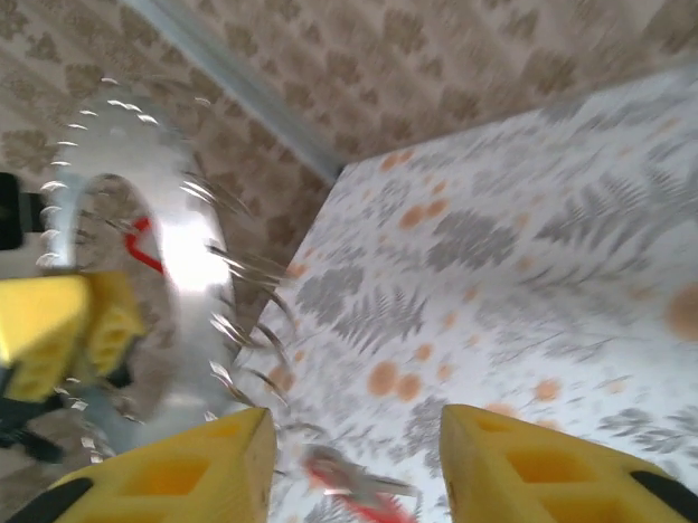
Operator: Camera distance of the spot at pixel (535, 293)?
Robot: 0.402 meters
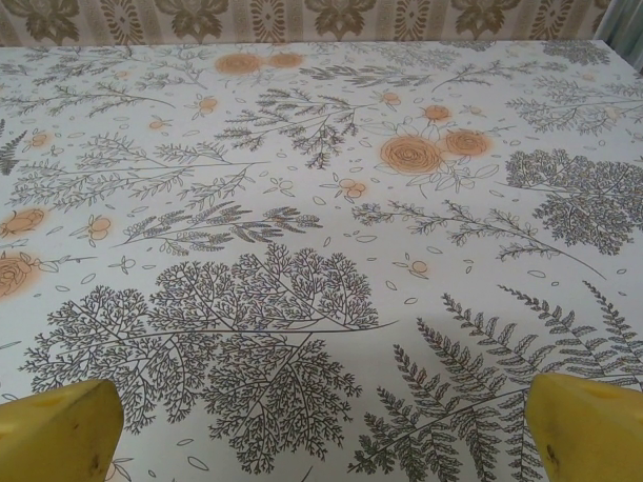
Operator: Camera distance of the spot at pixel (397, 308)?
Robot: 0.194 meters
